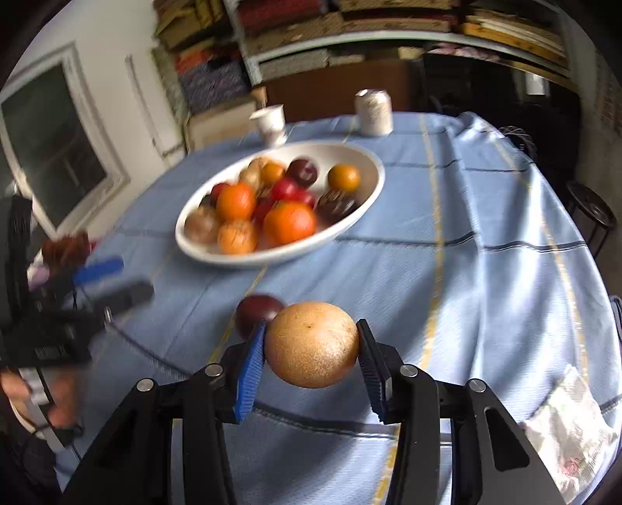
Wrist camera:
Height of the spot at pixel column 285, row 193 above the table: 4.8 cm
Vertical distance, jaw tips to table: 3.7 cm
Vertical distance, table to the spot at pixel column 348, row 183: 2.9 cm
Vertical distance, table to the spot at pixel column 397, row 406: 7.4 cm
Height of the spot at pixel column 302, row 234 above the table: 3.0 cm
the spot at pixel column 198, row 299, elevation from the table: 0.0 cm
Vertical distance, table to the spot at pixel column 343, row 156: 2.4 cm
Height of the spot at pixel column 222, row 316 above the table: 0.0 cm
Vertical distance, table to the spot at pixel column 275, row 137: 1.8 cm
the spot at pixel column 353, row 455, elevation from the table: 1.7 cm
